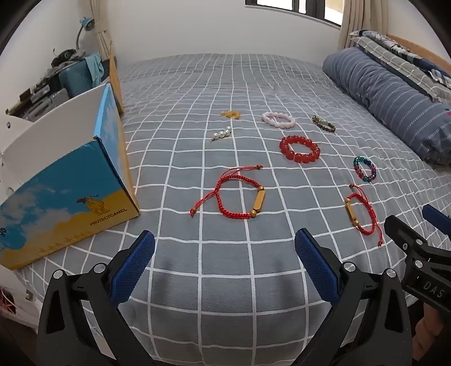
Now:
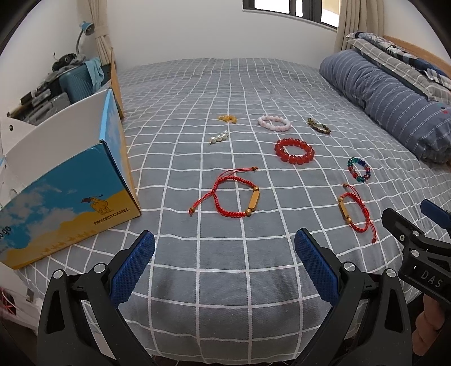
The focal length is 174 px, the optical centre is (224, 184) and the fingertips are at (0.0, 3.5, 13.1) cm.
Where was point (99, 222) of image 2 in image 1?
[95, 223]
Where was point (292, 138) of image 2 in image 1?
[297, 136]
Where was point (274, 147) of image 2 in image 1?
[279, 145]
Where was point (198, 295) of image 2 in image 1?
[200, 301]
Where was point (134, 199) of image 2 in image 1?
[132, 199]
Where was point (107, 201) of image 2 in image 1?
[103, 201]
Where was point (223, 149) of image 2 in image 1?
[226, 146]
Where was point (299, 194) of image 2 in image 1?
[306, 195]
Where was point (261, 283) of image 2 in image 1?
[266, 290]
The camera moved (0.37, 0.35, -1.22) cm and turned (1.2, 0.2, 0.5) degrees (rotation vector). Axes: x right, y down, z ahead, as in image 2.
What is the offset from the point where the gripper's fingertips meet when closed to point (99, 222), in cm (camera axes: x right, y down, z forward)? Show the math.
In image 1: (95, 223)
Lens distortion: too large to triangulate
Depth ≈ 17.2 cm
Right of the camera ≈ -15.6 cm
Down from the camera ≈ 4.7 cm
Offset = (right, down, depth) - fingertips = (-15.6, 4.7, 17.2) - (0.0, 3.5, 13.1) = (-15.6, 1.2, 4.1) cm
Between the fingers? no
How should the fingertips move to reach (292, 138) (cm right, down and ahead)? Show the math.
In image 1: (297, 136)
Lens distortion: small
With the camera's turn undone = (297, 136) rotated by (-1.2, -0.2, -0.5) degrees = (295, 139)
Disparity in x = 295 - 292 = 3 px, too small to triangulate
Depth ≈ 31.0 cm
Right of the camera ≈ 13.3 cm
Down from the camera ≈ -9.0 cm
Offset = (right, down, depth) - fingertips = (13.3, -9.0, 31.0) - (0.0, 3.5, 13.1) = (13.3, -12.5, 17.9) cm
Between the fingers? no
